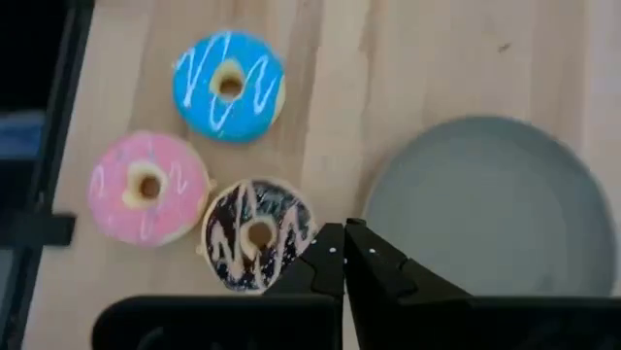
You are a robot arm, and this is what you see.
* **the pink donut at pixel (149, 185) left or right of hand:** left
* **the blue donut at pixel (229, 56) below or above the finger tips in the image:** above
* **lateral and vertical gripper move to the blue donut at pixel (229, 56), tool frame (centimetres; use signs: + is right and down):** [-7.1, -5.7]
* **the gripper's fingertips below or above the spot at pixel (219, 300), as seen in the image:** above
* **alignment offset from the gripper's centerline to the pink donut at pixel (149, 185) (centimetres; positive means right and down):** [-13.2, 3.2]
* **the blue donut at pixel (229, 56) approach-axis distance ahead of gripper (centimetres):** 14.8
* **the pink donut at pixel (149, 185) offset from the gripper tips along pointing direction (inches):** 4.7
